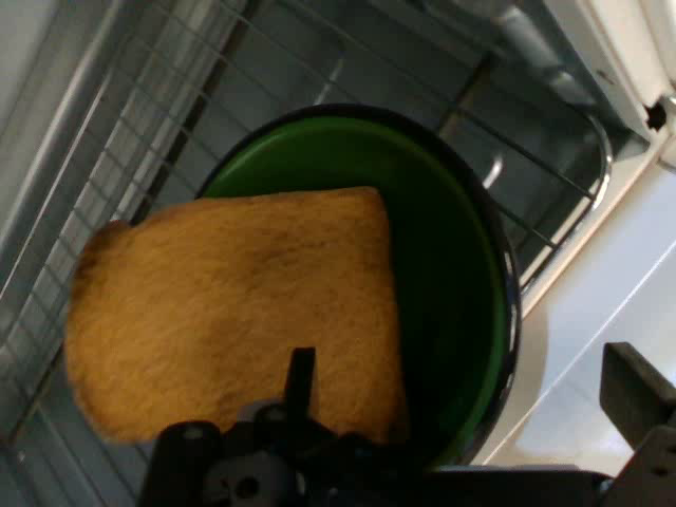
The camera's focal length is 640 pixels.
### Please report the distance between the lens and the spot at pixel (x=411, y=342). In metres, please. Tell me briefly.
About 0.257 m from the camera.

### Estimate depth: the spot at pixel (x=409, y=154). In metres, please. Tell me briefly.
It's roughly 0.231 m from the lens.

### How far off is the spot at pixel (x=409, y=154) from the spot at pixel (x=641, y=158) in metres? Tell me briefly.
Just about 0.100 m.

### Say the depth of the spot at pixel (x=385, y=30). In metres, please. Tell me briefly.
That's 0.345 m.

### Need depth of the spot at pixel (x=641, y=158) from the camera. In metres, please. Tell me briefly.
Maybe 0.259 m.

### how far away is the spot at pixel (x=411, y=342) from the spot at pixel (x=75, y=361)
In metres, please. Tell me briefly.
~0.133 m

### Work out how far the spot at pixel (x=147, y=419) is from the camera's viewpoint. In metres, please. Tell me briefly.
Maybe 0.253 m.

